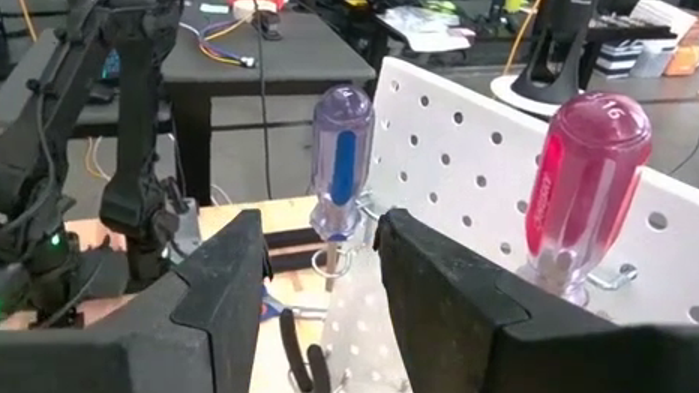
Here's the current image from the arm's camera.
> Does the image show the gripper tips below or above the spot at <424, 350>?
Above
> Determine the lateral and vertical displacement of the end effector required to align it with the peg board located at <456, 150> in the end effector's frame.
Right 0.086 m, then down 0.041 m
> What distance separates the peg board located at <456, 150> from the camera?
Approx. 0.266 m
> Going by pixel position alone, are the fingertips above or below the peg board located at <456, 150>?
Below
